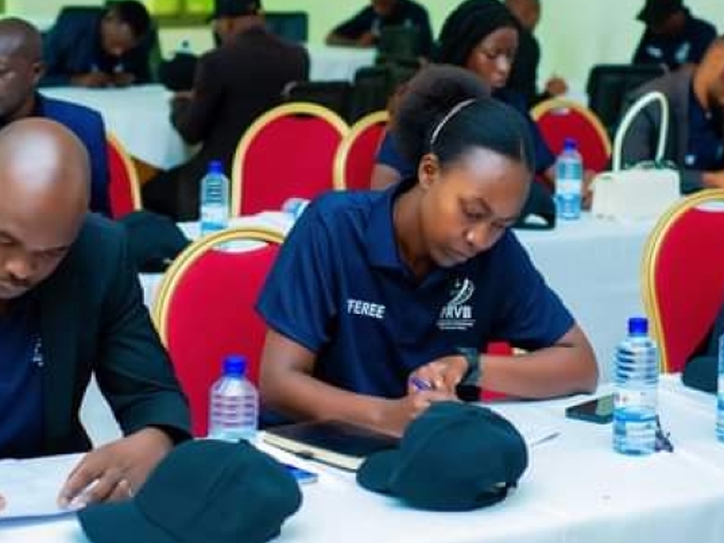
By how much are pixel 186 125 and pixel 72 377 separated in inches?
194

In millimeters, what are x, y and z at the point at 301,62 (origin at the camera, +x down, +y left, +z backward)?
(-870, 253, -8035)

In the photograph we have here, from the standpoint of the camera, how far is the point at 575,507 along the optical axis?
107 inches

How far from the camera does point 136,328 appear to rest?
297 cm

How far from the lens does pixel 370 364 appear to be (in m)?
3.35

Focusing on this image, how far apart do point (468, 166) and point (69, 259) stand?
67cm

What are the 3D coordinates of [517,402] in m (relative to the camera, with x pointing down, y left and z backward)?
(0.23, -0.27, -3.35)

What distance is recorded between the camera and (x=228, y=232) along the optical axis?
3.69 m

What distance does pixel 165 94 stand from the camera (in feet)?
29.8

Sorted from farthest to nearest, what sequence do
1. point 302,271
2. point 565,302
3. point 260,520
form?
1. point 565,302
2. point 302,271
3. point 260,520

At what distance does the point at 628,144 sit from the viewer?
6049mm

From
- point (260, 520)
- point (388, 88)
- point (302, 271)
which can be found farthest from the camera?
point (388, 88)

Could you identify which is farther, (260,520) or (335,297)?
(335,297)

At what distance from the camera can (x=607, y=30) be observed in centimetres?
1147

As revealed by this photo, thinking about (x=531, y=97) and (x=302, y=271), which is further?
(x=531, y=97)

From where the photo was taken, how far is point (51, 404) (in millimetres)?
2874

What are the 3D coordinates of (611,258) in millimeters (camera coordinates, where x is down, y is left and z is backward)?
(-37, -690, -5353)

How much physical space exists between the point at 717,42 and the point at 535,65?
9.50 feet

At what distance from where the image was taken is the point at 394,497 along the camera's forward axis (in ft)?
8.92

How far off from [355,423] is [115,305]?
0.45 m

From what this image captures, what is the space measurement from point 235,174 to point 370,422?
9.09 feet

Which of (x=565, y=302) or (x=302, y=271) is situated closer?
(x=302, y=271)

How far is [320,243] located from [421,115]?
95 centimetres
